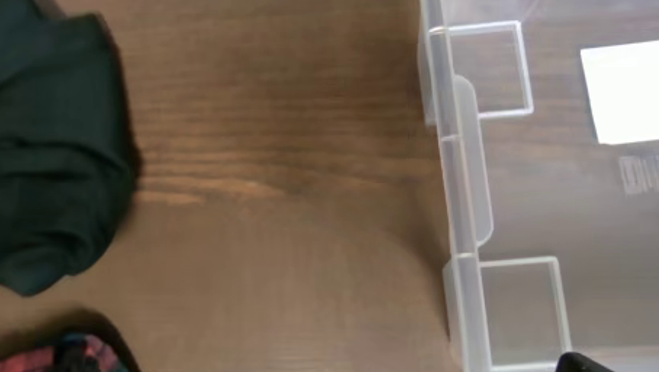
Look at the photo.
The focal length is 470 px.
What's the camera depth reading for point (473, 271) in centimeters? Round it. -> ~19 cm
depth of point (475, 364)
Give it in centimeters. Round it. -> ~18 cm
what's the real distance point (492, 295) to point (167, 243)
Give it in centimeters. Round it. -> ~23 cm
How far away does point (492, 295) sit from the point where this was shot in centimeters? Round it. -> ~31 cm
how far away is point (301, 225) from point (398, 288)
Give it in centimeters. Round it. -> ~8 cm
